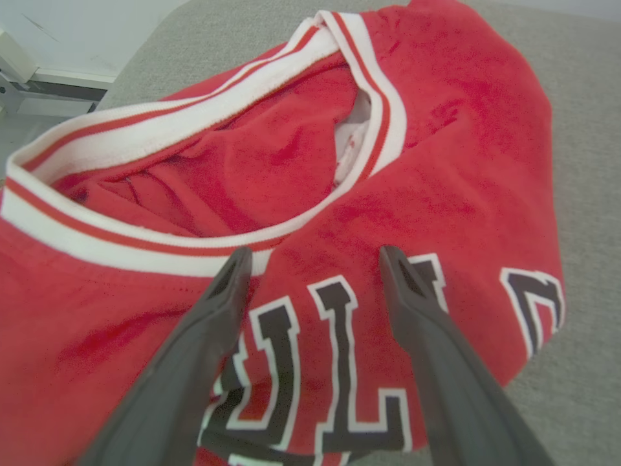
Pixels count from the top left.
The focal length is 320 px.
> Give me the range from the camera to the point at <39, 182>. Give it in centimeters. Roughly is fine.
12 centimeters.
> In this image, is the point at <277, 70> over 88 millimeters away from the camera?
Yes
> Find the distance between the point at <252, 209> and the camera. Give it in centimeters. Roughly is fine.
Maybe 14 centimeters.
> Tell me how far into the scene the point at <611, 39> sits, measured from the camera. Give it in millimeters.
The depth is 222 millimeters.
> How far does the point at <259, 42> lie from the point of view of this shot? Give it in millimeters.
249 millimeters or so.
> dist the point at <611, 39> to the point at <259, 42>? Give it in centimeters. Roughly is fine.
About 26 centimeters apart.
